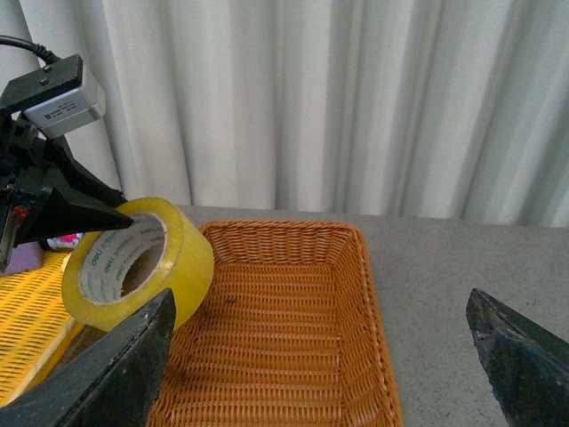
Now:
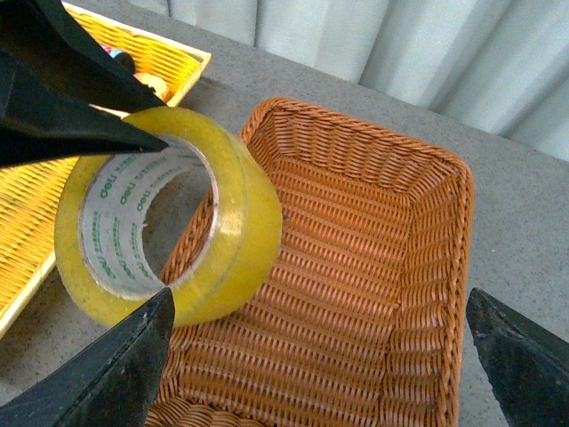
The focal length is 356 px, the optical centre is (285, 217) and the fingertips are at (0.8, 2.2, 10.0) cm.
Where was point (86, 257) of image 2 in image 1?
[85, 294]
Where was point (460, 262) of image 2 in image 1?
[368, 284]
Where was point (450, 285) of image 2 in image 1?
[365, 300]
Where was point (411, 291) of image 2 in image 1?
[344, 322]
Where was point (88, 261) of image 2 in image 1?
[87, 296]
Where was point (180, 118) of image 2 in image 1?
[138, 201]
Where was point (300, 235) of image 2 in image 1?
[249, 310]
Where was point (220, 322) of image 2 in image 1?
[194, 388]
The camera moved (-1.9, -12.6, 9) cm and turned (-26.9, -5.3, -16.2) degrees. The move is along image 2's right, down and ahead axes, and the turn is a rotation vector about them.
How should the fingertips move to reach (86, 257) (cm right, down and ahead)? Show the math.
Match in image 1: (85, 294)
Lens distortion: small
Corrected for the turn = (85, 294) rotated by (26.9, 5.3, 16.2) degrees = (129, 71)
Shift in y = 71 - 257 = -186 px
Pixels from centre = 71 - 217 = -146 px
Depth = (focal length * move down - pixels from centre * move ahead) / shift = (356 * (-12.6) - (-146) * 9) / (-186) = (-4485.6 - (-1314)) / (-186) = -3171.6 / (-186) = 17.1 cm
Right of the camera = (x - centre x) * depth / focal length = (86 - 285) * 17.1 / 356 = -9.6 cm
Down from the camera = (y - centre y) * depth / focal length = (257 - 217) * 17.1 / 356 = 1.9 cm
From the fingertips = (right, down, depth) - fingertips = (-9.6, 1.9, 17.1) - (0.8, 2.2, 10.0) = (-10.4, -0.3, 7.1) cm
Between the fingers? no
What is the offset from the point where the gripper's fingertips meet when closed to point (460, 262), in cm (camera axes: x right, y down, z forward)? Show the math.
Match in image 1: (368, 284)
Lens distortion: small
Corrected for the turn = (368, 284) rotated by (26.9, 5.3, 16.2) degrees = (406, 142)
Shift in y = 142 - 262 = -120 px
Pixels from centre = 142 - 217 = -75 px
Depth = (focal length * move down - pixels from centre * move ahead) / shift = (356 * (-12.6) - (-75) * 9) / (-120) = (-4485.6 - (-675)) / (-120) = -3810.6 / (-120) = 31.8 cm
Right of the camera ~ 15.9 cm
Down from the camera ~ 4.1 cm
From the fingertips = (right, down, depth) - fingertips = (15.9, 4.1, 31.8) - (0.8, 2.2, 10.0) = (15.1, 1.9, 21.8) cm
Between the fingers? no
